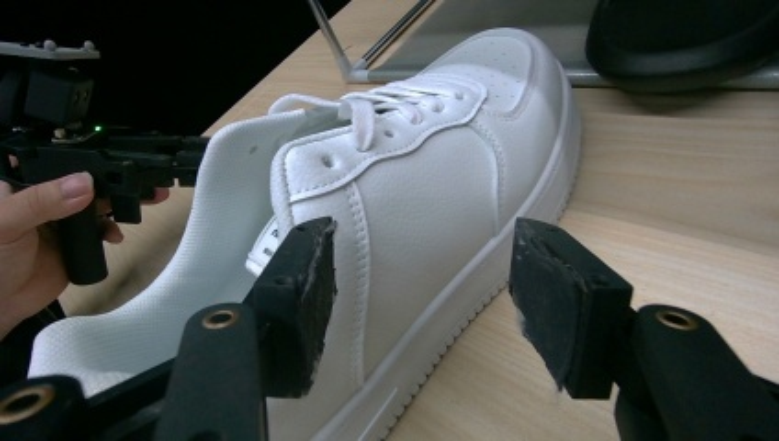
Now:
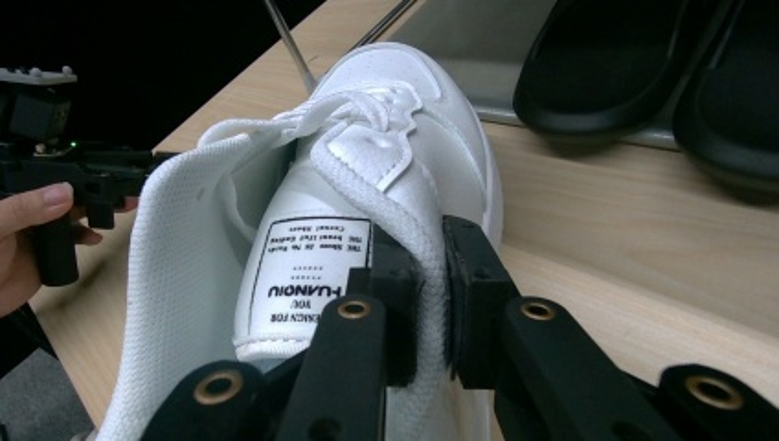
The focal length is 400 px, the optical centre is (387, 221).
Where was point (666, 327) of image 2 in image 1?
out of view
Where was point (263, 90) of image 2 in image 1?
[296, 84]
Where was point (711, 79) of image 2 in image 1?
out of view
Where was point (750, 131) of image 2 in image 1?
out of view
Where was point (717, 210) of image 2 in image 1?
out of view
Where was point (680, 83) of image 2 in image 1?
out of view
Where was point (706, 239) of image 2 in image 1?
out of view
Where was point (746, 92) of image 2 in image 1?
out of view
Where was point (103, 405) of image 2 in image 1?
hidden
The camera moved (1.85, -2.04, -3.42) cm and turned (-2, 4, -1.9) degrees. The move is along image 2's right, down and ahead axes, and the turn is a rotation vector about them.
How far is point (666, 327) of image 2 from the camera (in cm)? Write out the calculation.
Same point in image 1: out of view, so can't triangulate
Estimated depth ≈ 17.9 cm
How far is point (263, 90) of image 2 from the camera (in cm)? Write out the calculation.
Same point in image 1: (296, 84)
Lens distortion: small
Corrected for the turn = (296, 84) rotated by (2, -4, 1.9) degrees = (270, 62)
Parallax in y = 62 - 90 = -28 px
Pixels from centre = 62 - 221 = -159 px
Depth = (focal length · move down - pixels from centre · move ahead) / parallax = (400 · (-2.04) - (-159) · (-3.42)) / (-28) = (-816 - 543.78) / (-28) = -1359.78 / (-28) = 48.6 cm
